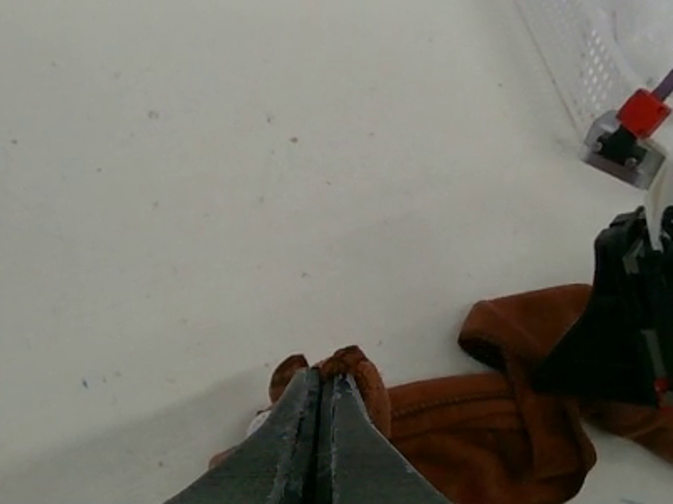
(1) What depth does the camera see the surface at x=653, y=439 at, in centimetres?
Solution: Somewhere near 45.1 centimetres.
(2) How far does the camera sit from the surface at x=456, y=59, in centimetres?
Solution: Approximately 64.9 centimetres.
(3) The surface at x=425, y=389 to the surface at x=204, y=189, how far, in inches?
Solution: Around 8.3 inches.
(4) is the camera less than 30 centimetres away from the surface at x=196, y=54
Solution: No.
